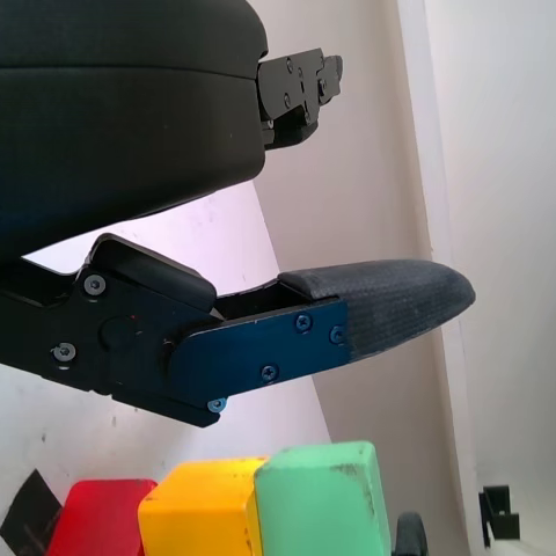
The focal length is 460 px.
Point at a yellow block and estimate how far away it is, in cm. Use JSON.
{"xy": [199, 512], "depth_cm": 17.5}
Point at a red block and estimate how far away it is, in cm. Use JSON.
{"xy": [96, 526], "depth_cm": 19.6}
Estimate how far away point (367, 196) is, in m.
0.563
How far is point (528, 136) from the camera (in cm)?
53.8
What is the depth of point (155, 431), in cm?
29.5
